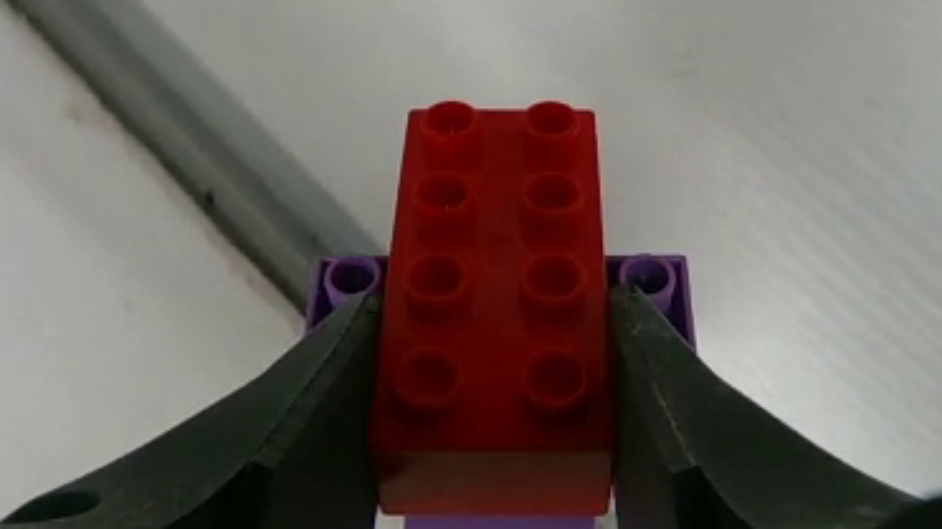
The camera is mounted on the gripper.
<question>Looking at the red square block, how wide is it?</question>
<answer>Around 3.0 cm.</answer>
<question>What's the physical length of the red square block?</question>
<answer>Around 6.1 cm.</answer>
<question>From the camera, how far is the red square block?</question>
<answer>Around 12.7 cm.</answer>
